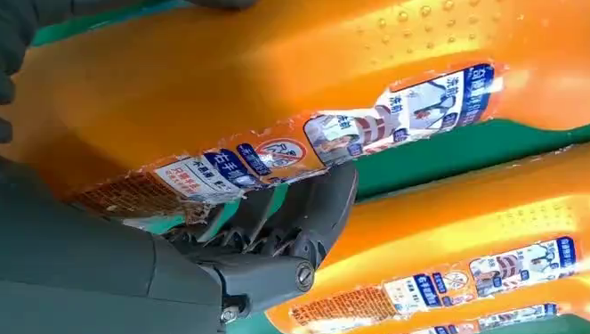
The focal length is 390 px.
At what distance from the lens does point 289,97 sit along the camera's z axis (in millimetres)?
116

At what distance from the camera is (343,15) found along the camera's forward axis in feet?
0.346

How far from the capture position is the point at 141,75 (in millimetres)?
115

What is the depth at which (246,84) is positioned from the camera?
0.373ft

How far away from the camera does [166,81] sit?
0.372 feet

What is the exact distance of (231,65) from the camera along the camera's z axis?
0.111 m

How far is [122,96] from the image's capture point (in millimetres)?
116

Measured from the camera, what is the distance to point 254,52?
0.109 m
